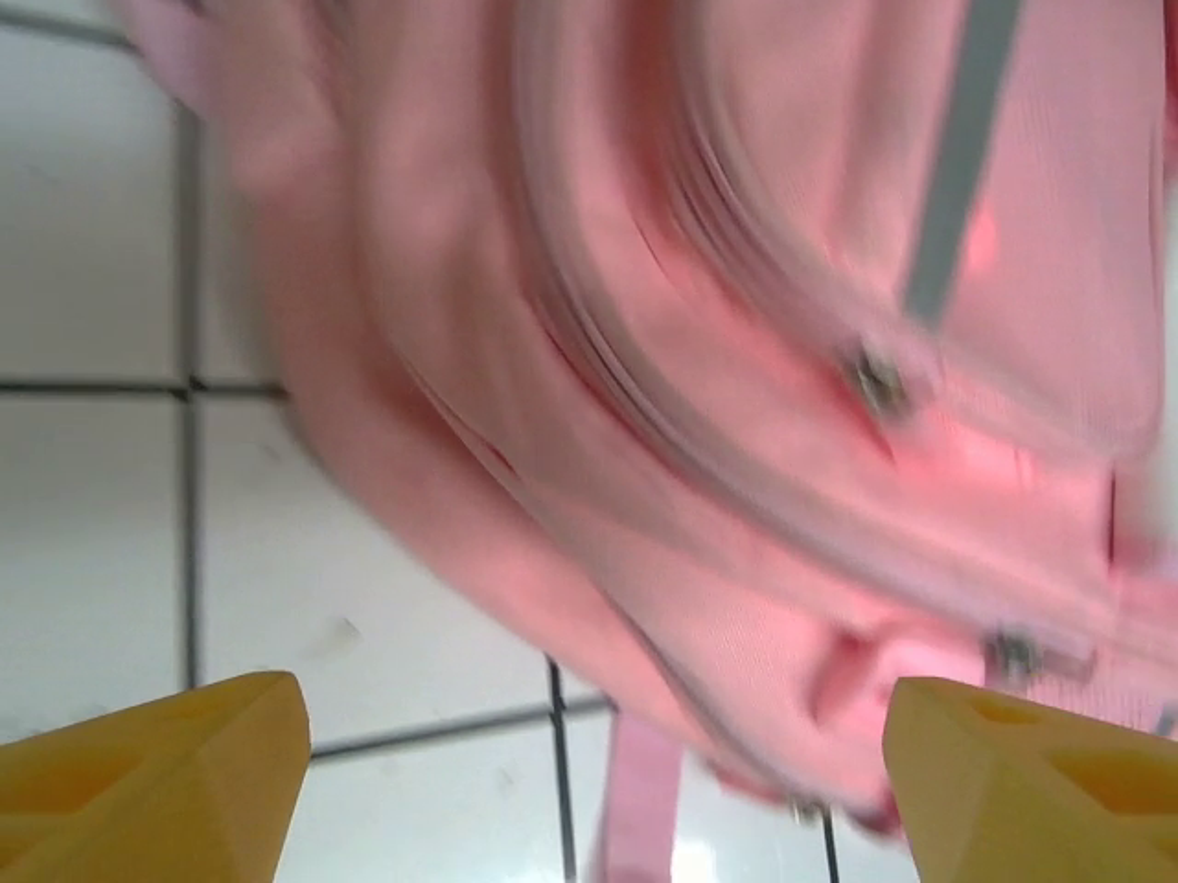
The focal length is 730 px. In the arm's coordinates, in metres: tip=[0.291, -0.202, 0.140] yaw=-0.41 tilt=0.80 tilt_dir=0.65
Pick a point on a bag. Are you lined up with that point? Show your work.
Bag: pixel (737, 275)
Going straight down, the gripper lands at: (389, 653)
Gap right in the image ≈ 0.037 m
Gap up in the image ≈ 0.074 m
Image right, in the arm's axes = (cos(yaw), sin(yaw)) = (cos(-0.41), sin(-0.41)) = (0.917, -0.399)
Image up, in the arm's axes = (-sin(yaw), cos(yaw)) = (0.399, 0.917)
Move = gap right × image right + gap up × image up = 0.037 × (0.917, -0.399) + 0.074 × (0.399, 0.917) = (0.063, 0.053) m
Target = tip + move = (0.291, -0.202) + (0.063, 0.053) = (0.354, -0.149) m
Length of the move = √(0.063² + 0.053²) = 0.082 m
Lined up (within 0.02 m)? 0.082 ≥ 0.02, so no
